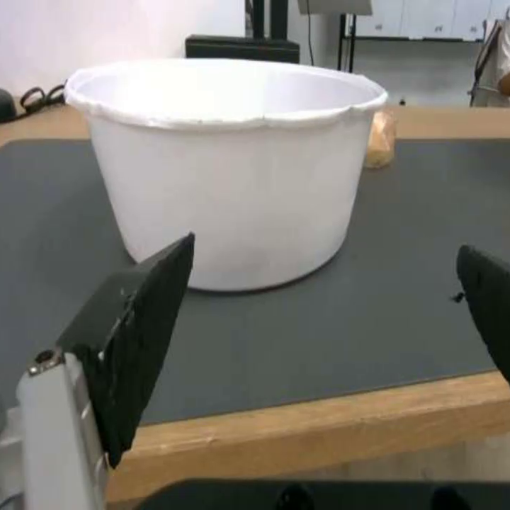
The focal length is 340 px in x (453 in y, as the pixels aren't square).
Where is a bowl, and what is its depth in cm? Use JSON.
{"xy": [227, 163], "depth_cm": 19.3}
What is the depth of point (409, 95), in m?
2.96
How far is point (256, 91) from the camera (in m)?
0.36
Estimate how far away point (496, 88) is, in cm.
189.4
